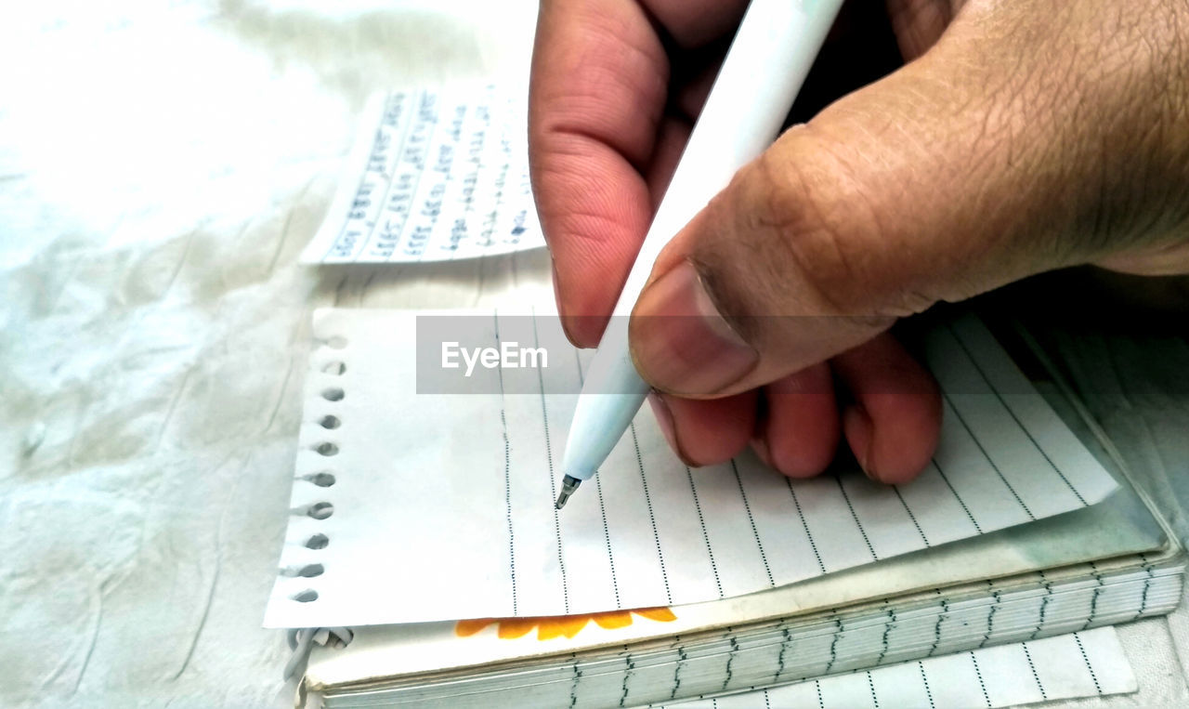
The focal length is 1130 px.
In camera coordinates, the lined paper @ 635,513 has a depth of 6.3 inches.
